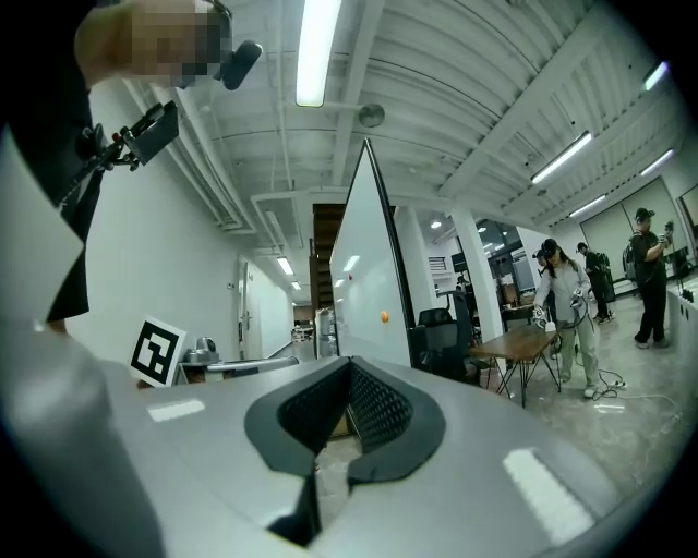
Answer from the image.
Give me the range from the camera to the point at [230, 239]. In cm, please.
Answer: 226.8 cm.
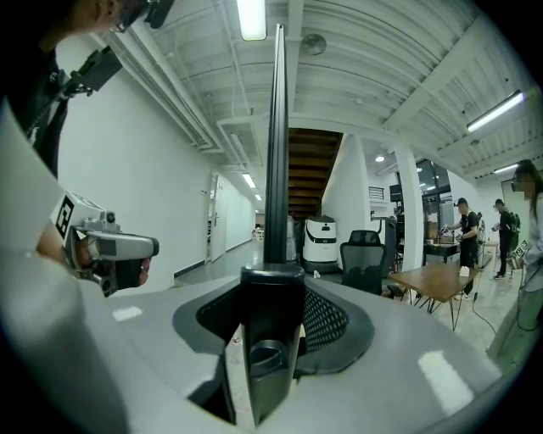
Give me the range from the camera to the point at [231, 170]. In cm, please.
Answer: 315.3 cm.
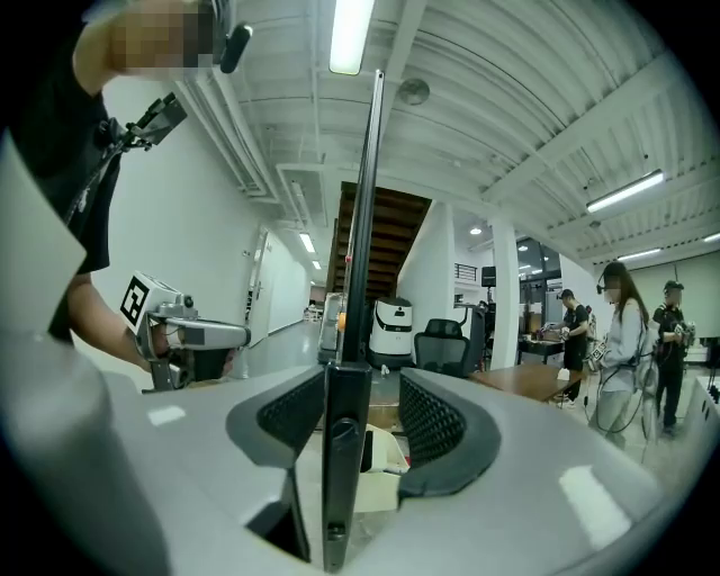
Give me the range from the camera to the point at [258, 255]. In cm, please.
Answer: 266.2 cm.
